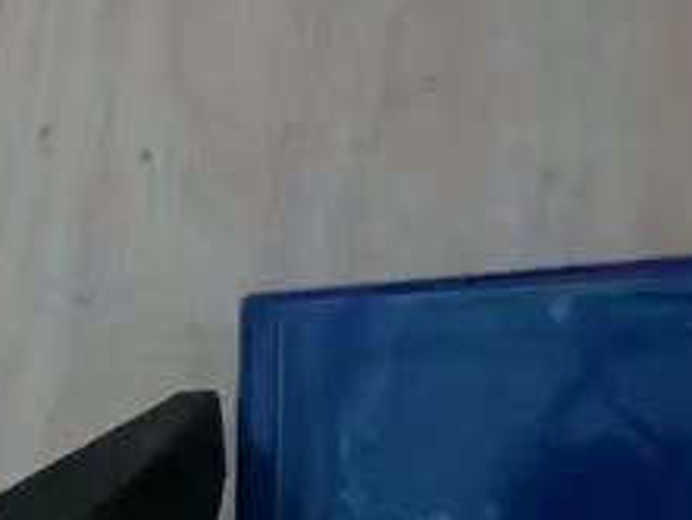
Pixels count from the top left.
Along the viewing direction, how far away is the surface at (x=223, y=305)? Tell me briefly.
The surface at (x=223, y=305) appears at a camera distance of 13.2 cm.
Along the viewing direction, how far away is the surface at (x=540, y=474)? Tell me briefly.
The surface at (x=540, y=474) appears at a camera distance of 10.0 cm.
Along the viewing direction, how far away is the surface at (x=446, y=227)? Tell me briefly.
The surface at (x=446, y=227) appears at a camera distance of 12.8 cm.
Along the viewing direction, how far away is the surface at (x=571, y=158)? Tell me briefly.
The surface at (x=571, y=158) appears at a camera distance of 12.6 cm.
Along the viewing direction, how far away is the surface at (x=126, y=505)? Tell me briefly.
The surface at (x=126, y=505) appears at a camera distance of 8.4 cm.
